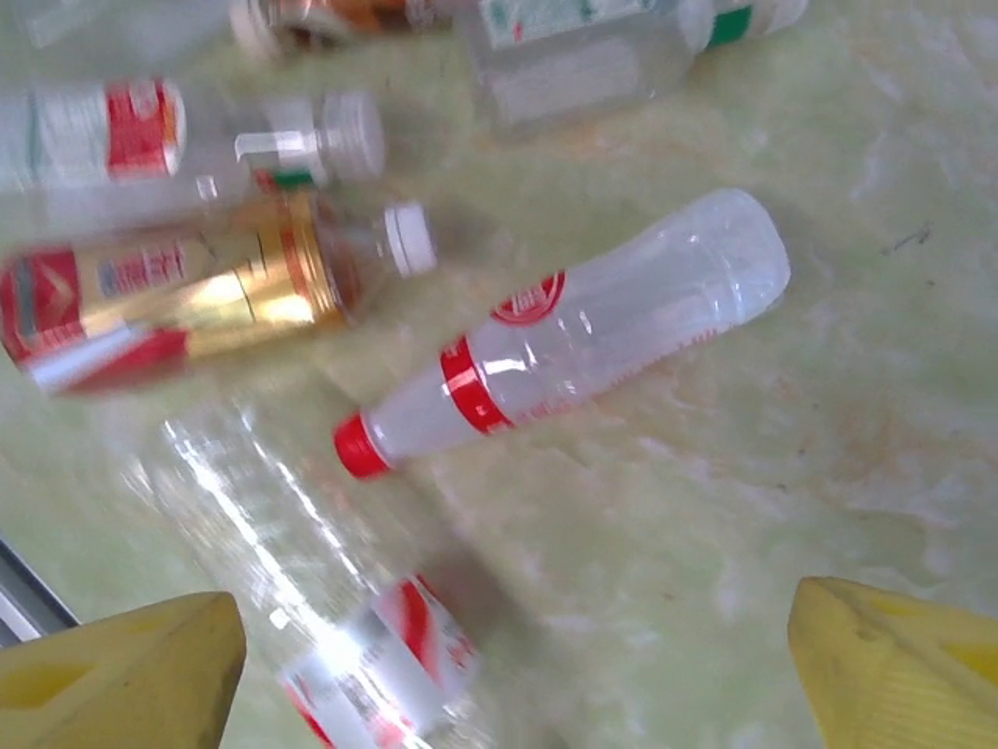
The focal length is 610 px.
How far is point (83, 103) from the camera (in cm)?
27.0
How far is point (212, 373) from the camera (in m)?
0.306
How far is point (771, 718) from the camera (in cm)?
26.1
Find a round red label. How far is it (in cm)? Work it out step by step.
Position in the image: (527, 305)
Endpoints: (499, 321), (562, 289)
Apparent span = sqrt((562 - 499)^2 + (321 - 289)^2) = 71 px
Real span ≈ 2.9 cm
Depth = focal length * real span / apparent span = 610 * 2.9 / 71 = 24.9 cm
